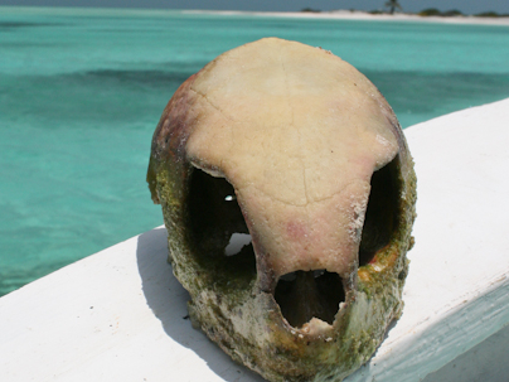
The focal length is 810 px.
lens-to-skull eye socket seen at (218, 228) distance: 423 mm
length estimate for the skull eye socket seen at (218, 228): 60 mm
